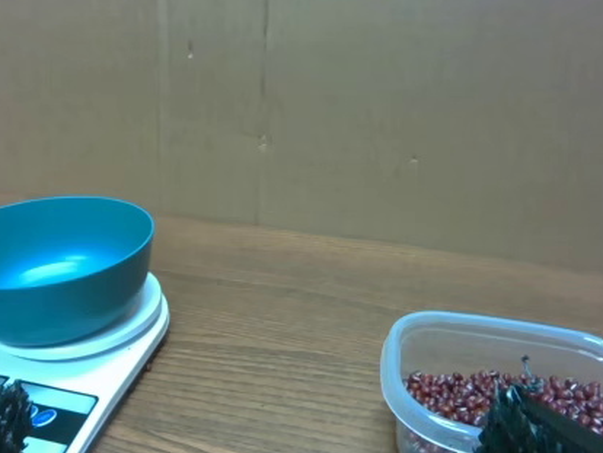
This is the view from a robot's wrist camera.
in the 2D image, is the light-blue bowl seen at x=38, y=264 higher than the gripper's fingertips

yes

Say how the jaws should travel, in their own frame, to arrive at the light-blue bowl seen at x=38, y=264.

left by 20.7 cm / down by 13.2 cm / forward by 31.4 cm

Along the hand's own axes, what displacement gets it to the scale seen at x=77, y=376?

left by 13.2 cm / down by 16.1 cm / forward by 19.5 cm

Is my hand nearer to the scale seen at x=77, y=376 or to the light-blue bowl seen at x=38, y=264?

scale

